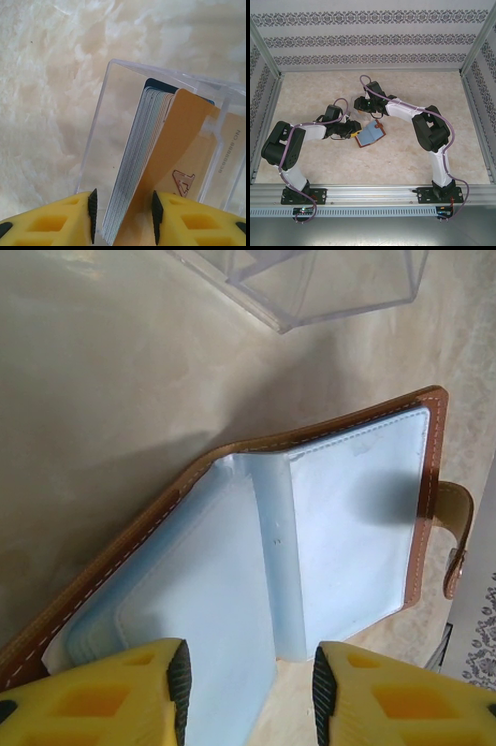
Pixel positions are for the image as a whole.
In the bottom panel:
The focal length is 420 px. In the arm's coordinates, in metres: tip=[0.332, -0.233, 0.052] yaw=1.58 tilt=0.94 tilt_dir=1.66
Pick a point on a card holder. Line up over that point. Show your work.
Card holder: pixel (352, 513)
Where the gripper would land: (174, 619)
Offset right in the image ≈ 0.061 m
Offset up in the image ≈ 0.012 m
Image right, in the arm's axes = (cos(yaw), sin(yaw)) = (cos(1.58), sin(1.58)) = (-0.009, 1.000)
Image up, in the arm's axes = (-sin(yaw), cos(yaw)) = (-1.000, -0.009)
Move = offset right * image right + offset up * image up = 0.061 * (-0.009, 1.000) + 0.012 * (-1.000, -0.009) = (-0.013, 0.061) m
Target = tip + move = (0.332, -0.233) + (-0.013, 0.061) = (0.319, -0.172) m
Length of the move = sqrt((-0.013)^2 + 0.061^2) = 0.062 m
Lined up before the move (within 0.02 m)? 0.062 >= 0.02, so no
